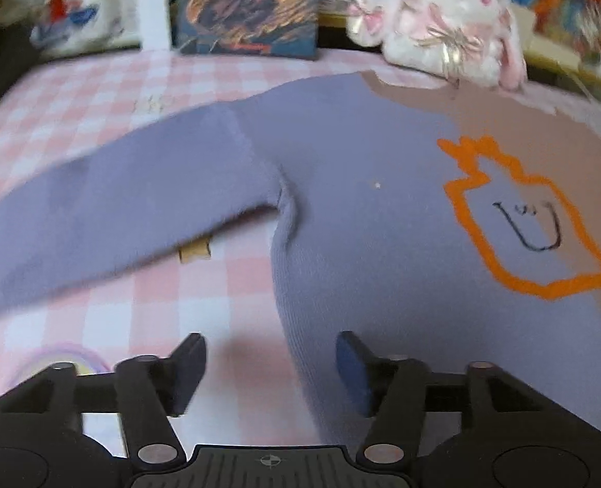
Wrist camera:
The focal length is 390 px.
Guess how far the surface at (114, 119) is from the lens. 308 mm
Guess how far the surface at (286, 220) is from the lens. 217 mm
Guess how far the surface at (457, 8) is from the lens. 369 mm
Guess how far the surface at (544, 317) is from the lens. 176 mm
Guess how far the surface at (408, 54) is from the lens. 412 mm
